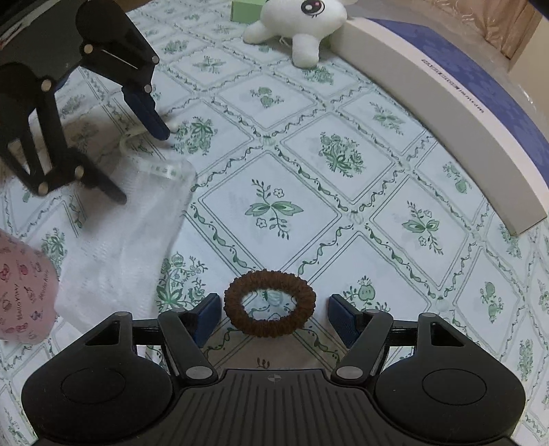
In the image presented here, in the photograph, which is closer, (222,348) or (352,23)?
(222,348)

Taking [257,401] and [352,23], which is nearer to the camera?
[257,401]

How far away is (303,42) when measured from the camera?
242 mm

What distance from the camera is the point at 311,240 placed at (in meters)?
0.18

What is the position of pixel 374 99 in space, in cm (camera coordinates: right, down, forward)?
(11.8, -15.8, 25.0)

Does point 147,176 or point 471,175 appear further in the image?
point 471,175

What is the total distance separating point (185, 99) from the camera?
9.06 inches

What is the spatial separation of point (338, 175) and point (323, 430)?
7.53 inches

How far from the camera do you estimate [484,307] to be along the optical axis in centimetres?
16.1

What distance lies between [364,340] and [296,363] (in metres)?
0.09

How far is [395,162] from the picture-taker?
214mm

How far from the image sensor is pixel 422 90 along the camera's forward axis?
0.22 metres

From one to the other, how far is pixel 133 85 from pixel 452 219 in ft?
0.93

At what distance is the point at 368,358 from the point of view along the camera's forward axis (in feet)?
0.21

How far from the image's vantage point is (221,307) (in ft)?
0.48

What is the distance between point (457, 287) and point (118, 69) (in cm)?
30.4

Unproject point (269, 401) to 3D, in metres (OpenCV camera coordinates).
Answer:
(0.000, 0.033, 0.045)

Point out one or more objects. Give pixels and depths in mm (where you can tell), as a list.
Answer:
- long white-and-purple box [446,102]: 200 mm
- brown hair scrunchie [268,329]: 148 mm
- bag [126,247]: 168 mm
- green box [247,10]
- plush toy [302,17]: 218 mm
- pink printed cloth [20,292]
